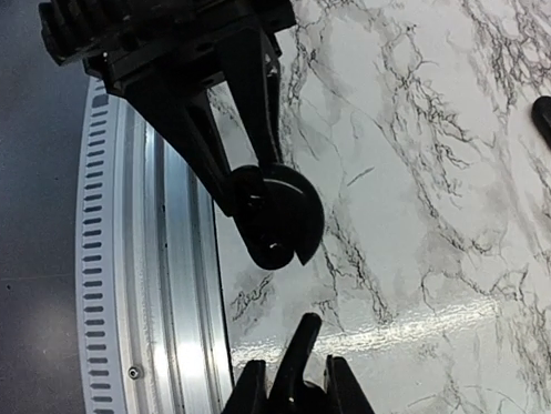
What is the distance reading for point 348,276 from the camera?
284 millimetres

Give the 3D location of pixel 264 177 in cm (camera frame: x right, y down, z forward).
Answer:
(-0.4, -1.2, 15.5)

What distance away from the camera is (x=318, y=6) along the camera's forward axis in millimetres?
375

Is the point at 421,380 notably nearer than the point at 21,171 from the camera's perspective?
Yes

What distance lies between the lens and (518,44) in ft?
1.152

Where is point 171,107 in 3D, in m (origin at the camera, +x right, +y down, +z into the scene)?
(-0.045, -0.042, 0.155)

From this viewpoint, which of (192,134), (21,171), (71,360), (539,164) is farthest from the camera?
(21,171)

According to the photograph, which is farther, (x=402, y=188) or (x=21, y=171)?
(x=21, y=171)

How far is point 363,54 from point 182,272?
10.34 inches

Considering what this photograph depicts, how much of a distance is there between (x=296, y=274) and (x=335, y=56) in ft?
0.698

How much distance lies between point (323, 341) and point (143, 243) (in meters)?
0.161

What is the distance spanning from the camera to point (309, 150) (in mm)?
319

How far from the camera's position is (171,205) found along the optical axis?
1.021ft

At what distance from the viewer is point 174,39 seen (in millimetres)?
148

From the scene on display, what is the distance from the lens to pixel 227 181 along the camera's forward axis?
0.552 ft

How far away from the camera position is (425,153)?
0.313 meters

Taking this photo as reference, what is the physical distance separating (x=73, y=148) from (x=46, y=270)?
0.392ft

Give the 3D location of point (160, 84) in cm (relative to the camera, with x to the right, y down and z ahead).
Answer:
(-4.9, -5.1, 15.1)

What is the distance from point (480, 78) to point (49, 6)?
1.254 ft

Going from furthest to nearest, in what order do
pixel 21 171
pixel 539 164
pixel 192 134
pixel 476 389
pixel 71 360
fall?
pixel 21 171 → pixel 539 164 → pixel 71 360 → pixel 476 389 → pixel 192 134

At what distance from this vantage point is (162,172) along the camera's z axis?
1.054 ft

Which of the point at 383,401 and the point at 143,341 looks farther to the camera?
the point at 143,341

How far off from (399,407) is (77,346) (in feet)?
0.851
